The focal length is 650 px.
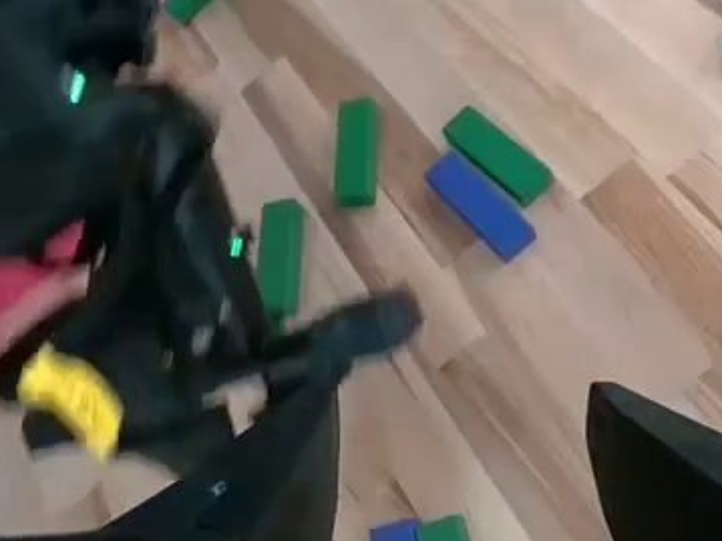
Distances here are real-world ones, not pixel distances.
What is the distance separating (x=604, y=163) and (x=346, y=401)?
206 millimetres

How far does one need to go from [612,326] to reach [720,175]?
103 mm

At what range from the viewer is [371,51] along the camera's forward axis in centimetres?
47.7

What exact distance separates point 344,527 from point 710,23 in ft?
1.191

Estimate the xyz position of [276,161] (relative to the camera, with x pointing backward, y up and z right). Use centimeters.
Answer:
(-47.7, 7.7, -5.9)

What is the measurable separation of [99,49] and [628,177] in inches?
10.75

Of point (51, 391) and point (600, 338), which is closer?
point (51, 391)

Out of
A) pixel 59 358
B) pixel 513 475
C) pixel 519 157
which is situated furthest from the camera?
pixel 519 157

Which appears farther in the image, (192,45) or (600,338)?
(192,45)

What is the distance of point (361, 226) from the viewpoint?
0.427 m

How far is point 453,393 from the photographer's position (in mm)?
361

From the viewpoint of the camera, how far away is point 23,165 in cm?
20.1

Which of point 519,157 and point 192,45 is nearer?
point 519,157

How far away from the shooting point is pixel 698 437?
0.080 m

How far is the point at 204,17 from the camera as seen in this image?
56.9 centimetres

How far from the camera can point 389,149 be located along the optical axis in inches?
17.30

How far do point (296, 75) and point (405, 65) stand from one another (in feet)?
0.290

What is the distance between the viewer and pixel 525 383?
0.346m

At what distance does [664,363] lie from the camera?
319 millimetres

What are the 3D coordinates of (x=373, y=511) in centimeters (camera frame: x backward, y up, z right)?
(-35.7, -13.4, 0.7)

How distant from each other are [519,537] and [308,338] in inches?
6.31

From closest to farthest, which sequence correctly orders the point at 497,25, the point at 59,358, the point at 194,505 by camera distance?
the point at 194,505 < the point at 59,358 < the point at 497,25

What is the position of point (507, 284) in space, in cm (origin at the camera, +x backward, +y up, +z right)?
(-37.1, -0.8, 8.5)
